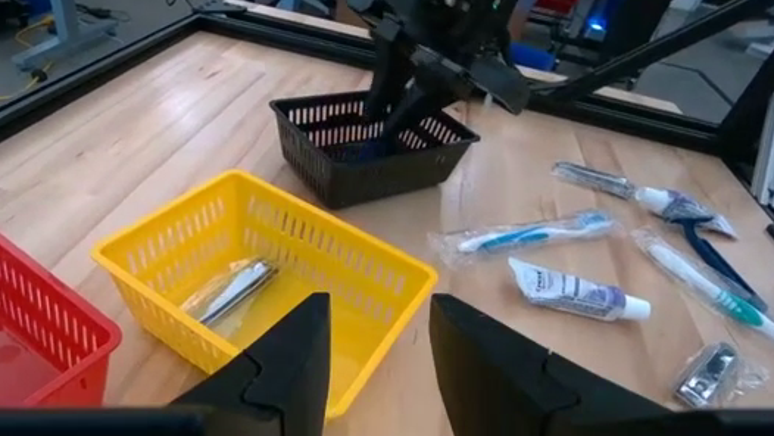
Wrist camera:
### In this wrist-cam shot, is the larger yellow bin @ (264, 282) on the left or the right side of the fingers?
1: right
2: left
2

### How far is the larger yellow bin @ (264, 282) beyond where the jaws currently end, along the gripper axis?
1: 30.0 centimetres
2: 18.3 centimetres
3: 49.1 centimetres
2

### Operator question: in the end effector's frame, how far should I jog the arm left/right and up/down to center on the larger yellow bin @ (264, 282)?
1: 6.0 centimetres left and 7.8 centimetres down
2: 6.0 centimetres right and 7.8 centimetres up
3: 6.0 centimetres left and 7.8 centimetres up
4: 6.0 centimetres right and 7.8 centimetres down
1

